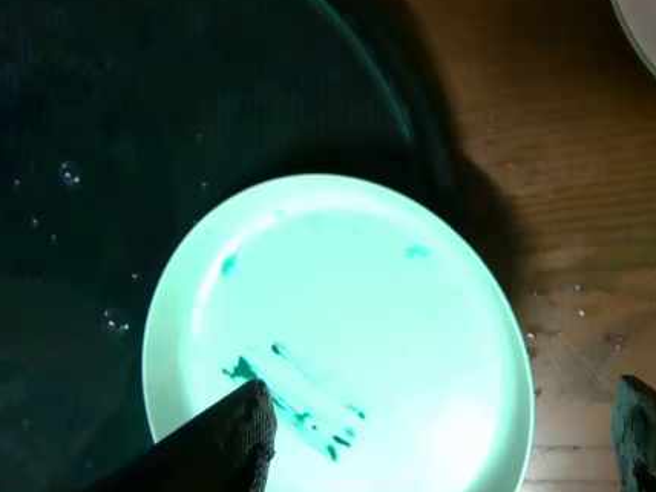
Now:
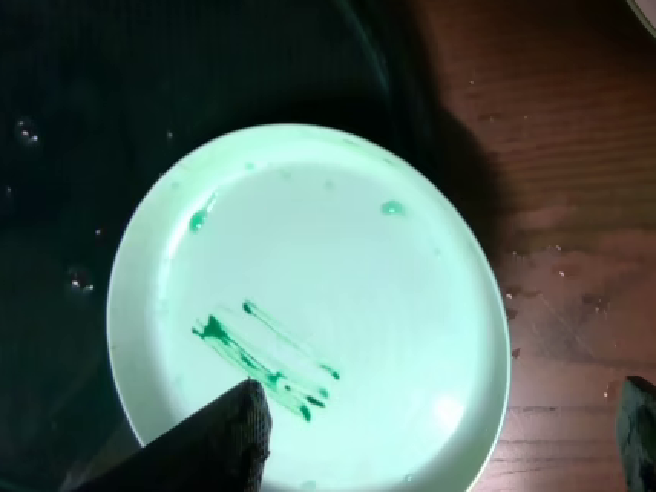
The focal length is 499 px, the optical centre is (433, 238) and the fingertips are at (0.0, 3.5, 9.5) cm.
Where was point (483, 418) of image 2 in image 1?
[508, 457]
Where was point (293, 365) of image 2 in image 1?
[320, 405]
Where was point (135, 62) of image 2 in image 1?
[173, 117]
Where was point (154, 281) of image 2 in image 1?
[186, 322]
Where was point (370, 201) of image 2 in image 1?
[394, 245]
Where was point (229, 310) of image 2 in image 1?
[258, 351]
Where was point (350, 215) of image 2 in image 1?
[374, 259]
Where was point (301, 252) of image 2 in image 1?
[327, 294]
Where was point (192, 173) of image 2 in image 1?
[225, 221]
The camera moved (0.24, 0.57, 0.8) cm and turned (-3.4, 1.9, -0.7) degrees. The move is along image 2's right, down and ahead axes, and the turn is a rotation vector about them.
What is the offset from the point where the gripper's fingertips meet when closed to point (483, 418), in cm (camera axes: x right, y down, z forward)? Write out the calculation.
In image 1: (508, 457)
Lens distortion: small
With the camera's turn undone = (508, 457) rotated by (3.4, -1.9, 0.7) degrees = (487, 422)
Disparity in x = 487 − 483 = 4 px, too small to triangulate
Depth ≈ 20.4 cm
Right of the camera = (x − centre x) × depth ÷ focal length = (483 − 433) × 20.4 ÷ 499 = 2.0 cm
Down from the camera = (y − centre y) × depth ÷ focal length = (418 − 238) × 20.4 ÷ 499 = 7.4 cm
From the fingertips = (right, down, depth) − fingertips = (2.0, 7.4, 20.4) − (0.0, 3.5, 9.5) = (2.0, 3.9, 10.9) cm
If I closed now, would that point be between the fingertips? no
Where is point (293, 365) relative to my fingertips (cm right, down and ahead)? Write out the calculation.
In image 1: (320, 405)
Lens distortion: small
With the camera's turn undone = (320, 405) rotated by (3.4, -1.9, 0.7) degrees = (303, 372)
Disparity in x = 303 − 293 = 10 px
Pixels from centre = 303 − 433 = -130 px
Depth = (focal length × move right − pixels from centre × move ahead) ÷ disparity = (499 × 0.24 − (-130) × 0.8) ÷ 10 = (119.76 − (-104)) ÷ 10 = 223.76 ÷ 10 = 22.4 cm
Right of the camera = (x − centre x) × depth ÷ focal length = (293 − 433) × 22.4 ÷ 499 = -6.3 cm
Down from the camera = (y − centre y) × depth ÷ focal length = (365 − 238) × 22.4 ÷ 499 = 5.7 cm
From the fingertips = (right, down, depth) − fingertips = (-6.3, 5.7, 22.4) − (0.0, 3.5, 9.5) = (-6.3, 2.2, 12.9) cm
If I closed now, would that point be between the fingertips? no
